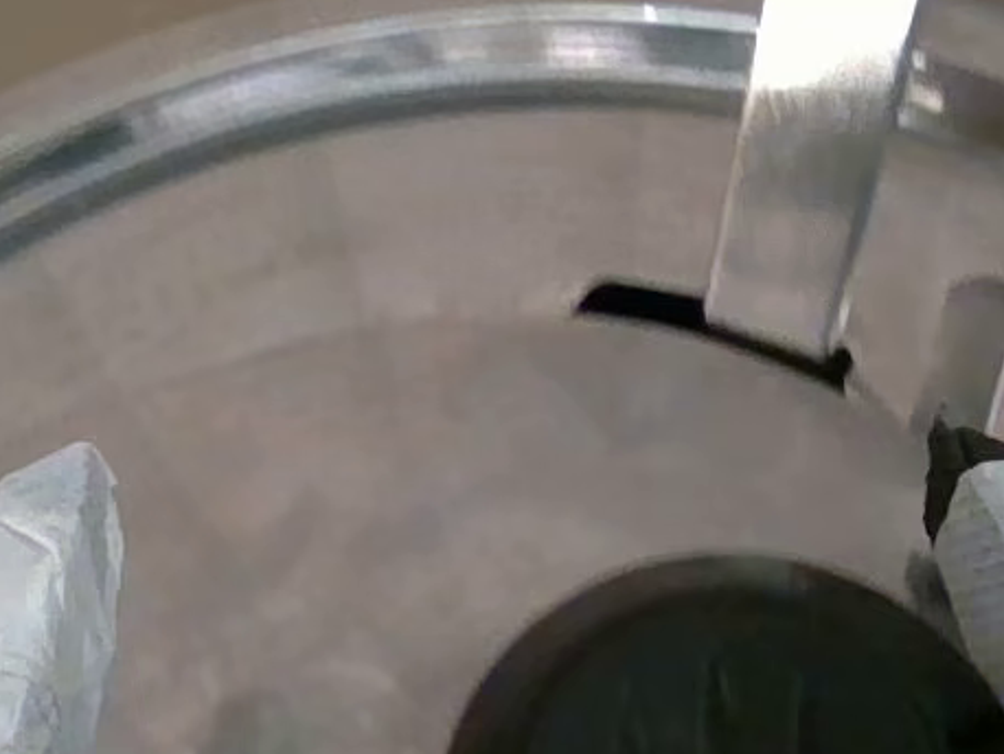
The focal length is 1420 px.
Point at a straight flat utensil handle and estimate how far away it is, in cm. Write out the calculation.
Position in the image: (849, 36)
Edges: (759, 24), (912, 54)
Apparent size = √((912 − 759)² + (54 − 24)²) = 156 px
Physical size ≈ 1.5 cm
Distance = focal length × physical size / apparent size = 1420 × 1.5 / 156 = 13.7 cm
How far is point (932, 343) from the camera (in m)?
0.15
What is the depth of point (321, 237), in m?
0.18
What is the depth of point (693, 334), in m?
0.16
